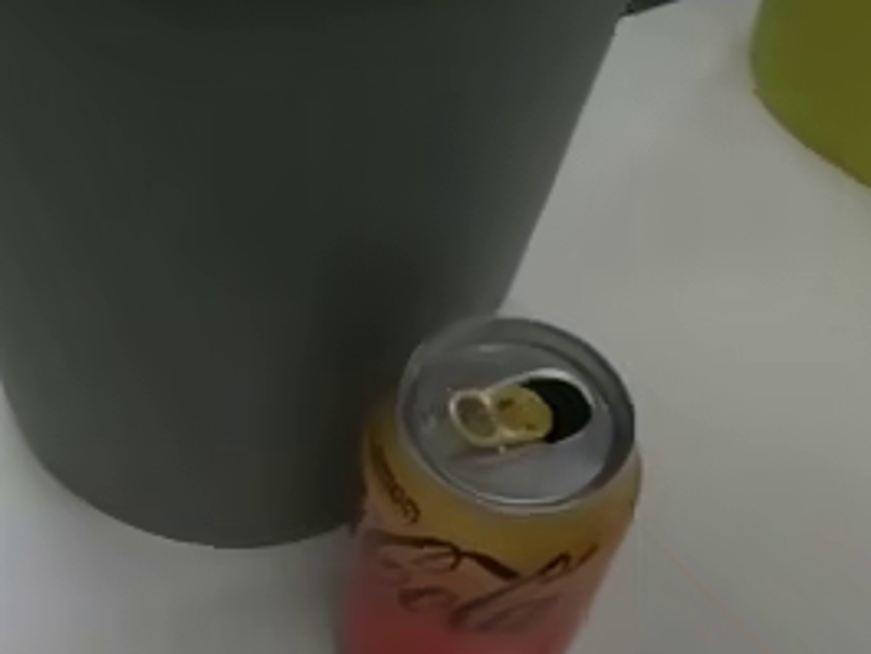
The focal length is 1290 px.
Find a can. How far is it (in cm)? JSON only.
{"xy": [494, 491], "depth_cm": 27.8}
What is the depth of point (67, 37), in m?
0.224
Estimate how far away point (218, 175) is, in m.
0.252
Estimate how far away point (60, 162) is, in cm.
25.7
